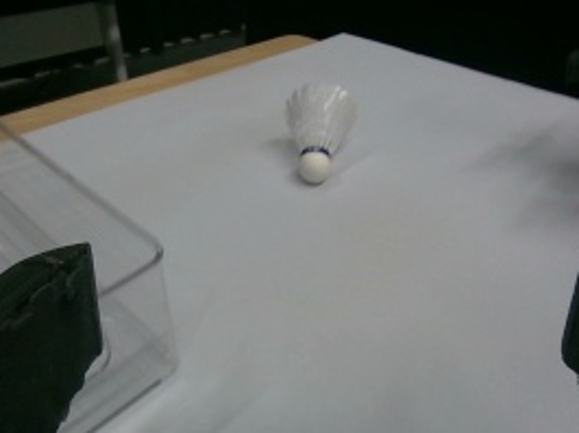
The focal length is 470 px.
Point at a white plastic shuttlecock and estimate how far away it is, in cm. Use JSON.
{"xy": [321, 103], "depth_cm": 38.7}
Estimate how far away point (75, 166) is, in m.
0.383
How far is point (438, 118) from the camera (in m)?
0.488
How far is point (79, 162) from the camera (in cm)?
38.9
